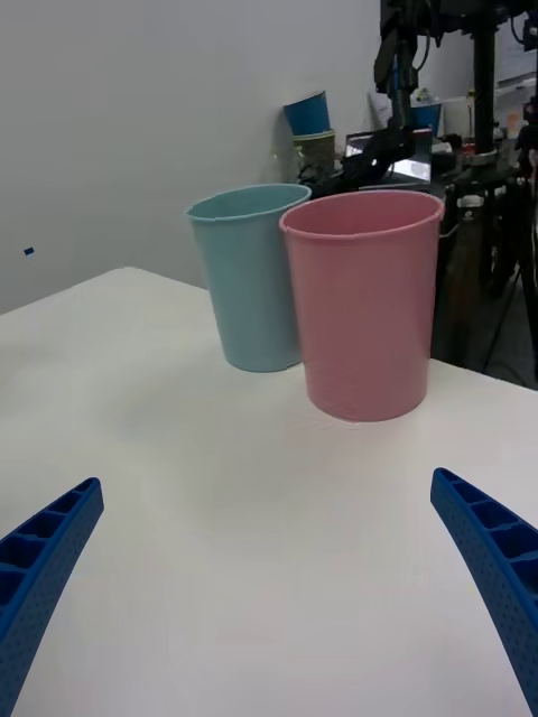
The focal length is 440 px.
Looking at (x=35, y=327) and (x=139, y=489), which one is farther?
(x=35, y=327)

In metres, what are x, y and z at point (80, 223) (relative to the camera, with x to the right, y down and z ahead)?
(-0.638, -0.480, 1.515)

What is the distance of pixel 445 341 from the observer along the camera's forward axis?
2.772ft

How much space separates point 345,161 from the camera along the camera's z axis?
0.740m

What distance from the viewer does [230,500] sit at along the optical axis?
0.440 meters

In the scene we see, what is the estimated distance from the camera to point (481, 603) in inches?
12.63

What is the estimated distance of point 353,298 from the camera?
1.380ft

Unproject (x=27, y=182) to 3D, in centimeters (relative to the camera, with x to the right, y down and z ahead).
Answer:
(-74.3, -56.5, 136.6)

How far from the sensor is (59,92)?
1.353 metres

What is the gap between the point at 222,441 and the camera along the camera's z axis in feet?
1.687

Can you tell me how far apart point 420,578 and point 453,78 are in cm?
345.8

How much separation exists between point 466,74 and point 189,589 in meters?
3.696

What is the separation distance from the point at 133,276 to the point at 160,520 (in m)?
0.754

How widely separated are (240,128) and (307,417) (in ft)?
5.564

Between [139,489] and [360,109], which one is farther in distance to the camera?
[360,109]

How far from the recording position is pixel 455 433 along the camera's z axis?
47.1 cm

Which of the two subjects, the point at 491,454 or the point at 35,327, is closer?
the point at 491,454

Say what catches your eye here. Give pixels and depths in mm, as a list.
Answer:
- blue bin (250,275): 545 mm
- pink bin (359,315): 429 mm
